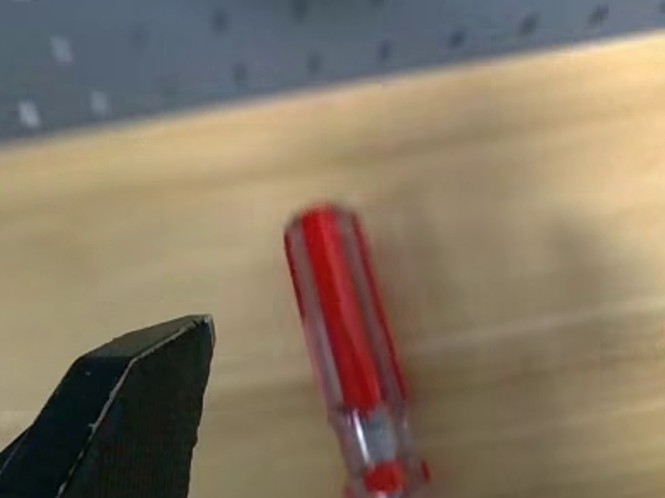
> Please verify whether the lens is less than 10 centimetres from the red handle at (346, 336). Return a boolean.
false
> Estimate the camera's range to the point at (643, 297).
roughly 19 centimetres
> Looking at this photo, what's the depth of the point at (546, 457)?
roughly 17 centimetres
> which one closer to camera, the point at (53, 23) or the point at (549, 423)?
the point at (549, 423)
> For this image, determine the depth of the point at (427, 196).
roughly 22 centimetres
